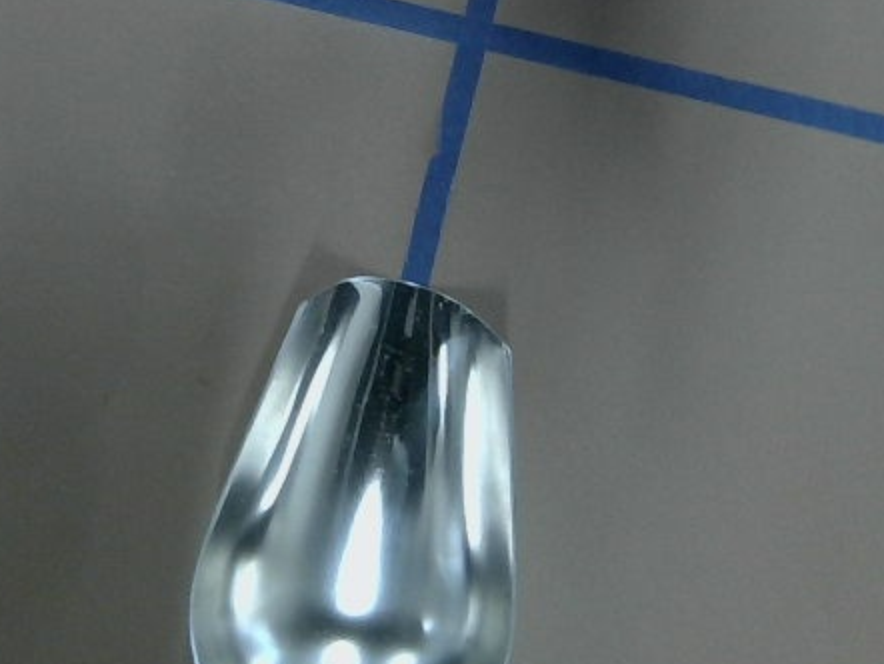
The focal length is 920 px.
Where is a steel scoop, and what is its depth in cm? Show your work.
Pixel: (355, 565)
Opposite edges: (227, 486), (511, 486)
Apparent span = 511 - 227 = 284 px
True span ≈ 9.1 cm
Depth = focal length · true span / apparent span = 920 · 9.1 / 284 = 29.5 cm
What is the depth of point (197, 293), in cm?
31.8
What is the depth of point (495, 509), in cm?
29.7
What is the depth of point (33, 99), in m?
0.318
